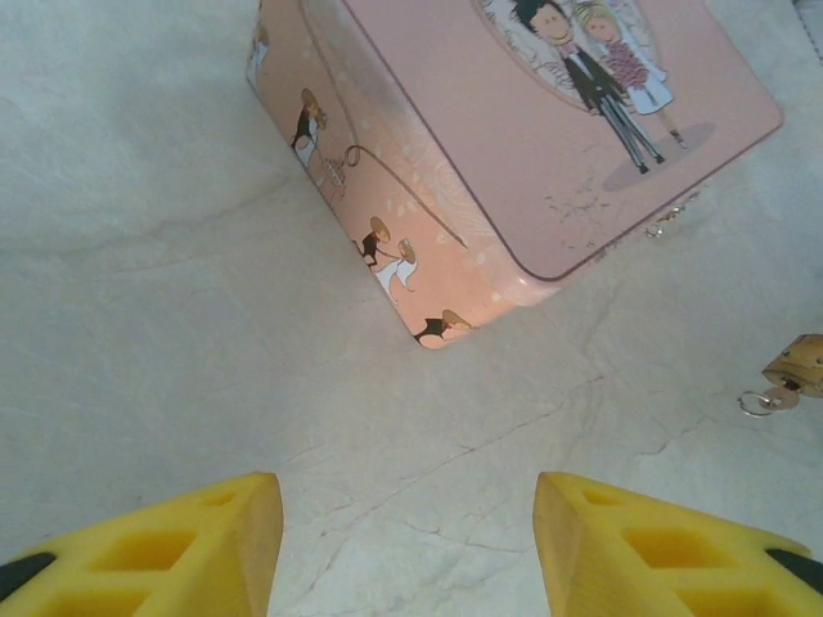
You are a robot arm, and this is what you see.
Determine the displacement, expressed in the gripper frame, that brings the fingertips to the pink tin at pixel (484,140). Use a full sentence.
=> My fingers reach the pink tin once I move 2.8 centimeters to the right, 4.8 centimeters up and 11.9 centimeters forward.
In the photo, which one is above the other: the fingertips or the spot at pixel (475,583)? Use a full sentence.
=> The fingertips appear above the spot at pixel (475,583) in the photo.
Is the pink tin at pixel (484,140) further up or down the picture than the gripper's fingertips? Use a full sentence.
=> In the picture, the pink tin at pixel (484,140) appears further up.
